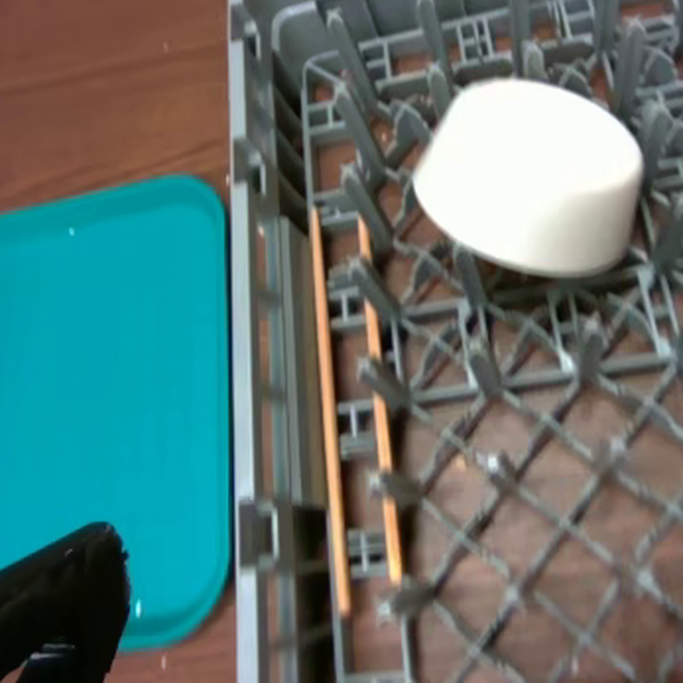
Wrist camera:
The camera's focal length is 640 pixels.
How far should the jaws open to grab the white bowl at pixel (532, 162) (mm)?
Approx. 102 millimetres

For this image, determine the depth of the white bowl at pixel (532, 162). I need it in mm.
Approx. 281 millimetres

